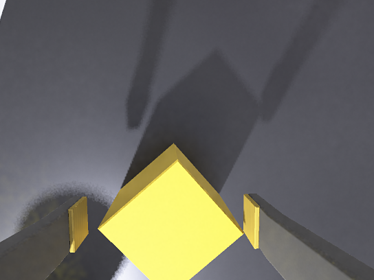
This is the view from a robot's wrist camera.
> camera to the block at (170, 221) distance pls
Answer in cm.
It's about 11.2 cm away.
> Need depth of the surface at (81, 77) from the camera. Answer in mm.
It's roughly 148 mm from the lens.
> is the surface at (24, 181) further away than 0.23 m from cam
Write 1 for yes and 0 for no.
0
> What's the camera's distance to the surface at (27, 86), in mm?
Roughly 145 mm from the viewpoint.
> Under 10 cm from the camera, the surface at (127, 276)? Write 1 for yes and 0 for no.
0
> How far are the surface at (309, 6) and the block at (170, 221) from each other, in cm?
It's about 17.8 cm.
